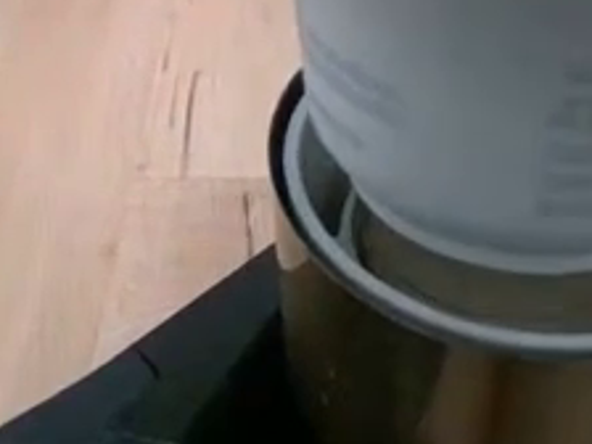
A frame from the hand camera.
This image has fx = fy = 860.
In this image, the depth of point (x=236, y=11) is roughly 8.6 in.
Seen from the camera, the brass-coloured socket @ (x=490, y=413) lies at a depth of 2.7 in.
The z-distance from the camera to point (x=387, y=434) is 3.0 in.
When point (x=426, y=379) and point (x=162, y=112) are compared by camera distance, the farther is point (x=162, y=112).
Point (x=487, y=154) has a depth from the camera of 2.2 in.
The straight-line distance between the brass-coloured socket @ (x=490, y=413) and point (x=387, y=434) is 0.4 in.
